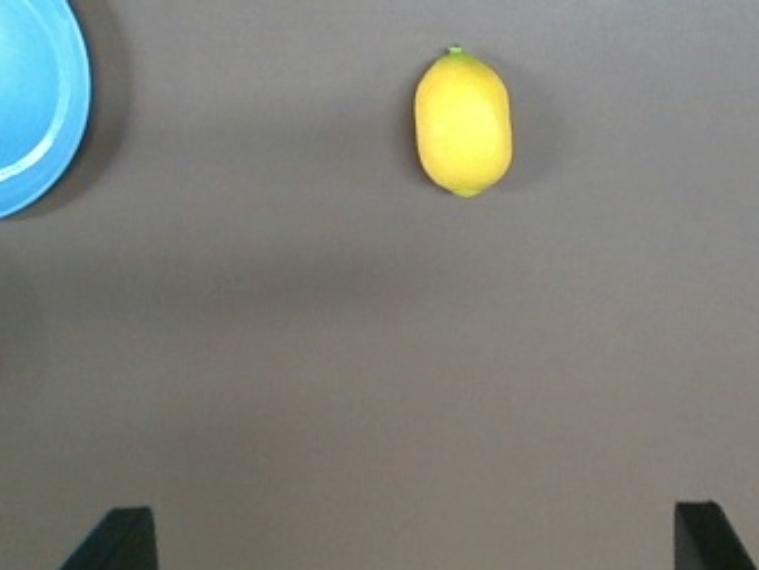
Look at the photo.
(1) The small oval yellow lemon — depth?
Solution: 20 inches.
(2) Before the grasp: does the small oval yellow lemon fit within a 0.9 inches grip aperture? Write 1 for yes and 0 for no.
Solution: 0
(3) What does the small oval yellow lemon measure lengthwise?
Solution: It's about 4 inches long.
